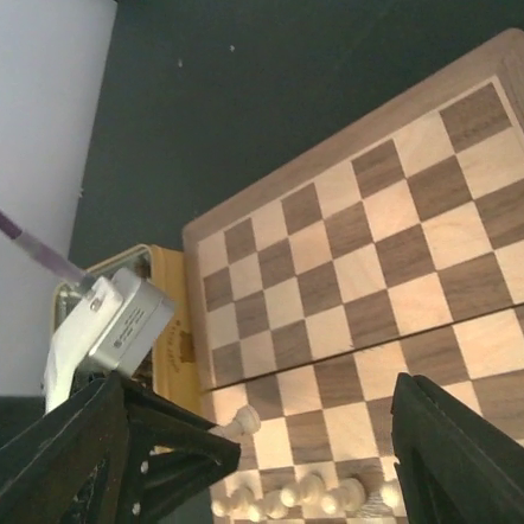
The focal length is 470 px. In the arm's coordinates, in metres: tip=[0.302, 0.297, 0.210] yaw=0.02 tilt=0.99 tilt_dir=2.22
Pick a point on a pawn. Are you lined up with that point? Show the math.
Pawn: pixel (306, 491)
Going straight down, the gripper lands at: (504, 387)
Error right in the image ≈ -0.112 m
Error up in the image ≈ -0.060 m
Image right, in the arm's axes = (cos(yaw), sin(yaw)) = (cos(0.02), sin(0.02)) = (1.000, 0.020)
Image up, in the arm's axes = (-sin(yaw), cos(yaw)) = (-0.020, 1.000)
Move = error right * image right + error up * image up = -0.112 * (1.000, 0.020) + (-0.060) * (-0.020, 1.000) = (-0.111, -0.062) m
Target = tip + move = (0.302, 0.297) + (-0.111, -0.062) = (0.191, 0.235) m
Length of the move = sqrt((-0.111)^2 + (-0.062)^2) = 0.127 m
Lined up (within 0.02 m)? 0.127 >= 0.02, so no
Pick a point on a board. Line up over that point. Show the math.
Board: pixel (459, 204)
Going straight down, the gripper lands at: (504, 387)
Error right in the image ≈ -0.008 m
Error up in the image ≈ 0.095 m
Image right, in the arm's axes = (cos(yaw), sin(yaw)) = (cos(0.02), sin(0.02)) = (1.000, 0.020)
Image up, in the arm's axes = (-sin(yaw), cos(yaw)) = (-0.020, 1.000)
Move = error right * image right + error up * image up = -0.008 * (1.000, 0.020) + 0.095 * (-0.020, 1.000) = (-0.010, 0.095) m
Target = tip + move = (0.302, 0.297) + (-0.010, 0.095) = (0.292, 0.392) m
Length of the move = sqrt((-0.010)^2 + 0.095^2) = 0.096 m
Lined up before moving (within 0.02 m)? 0.096 >= 0.02, so no
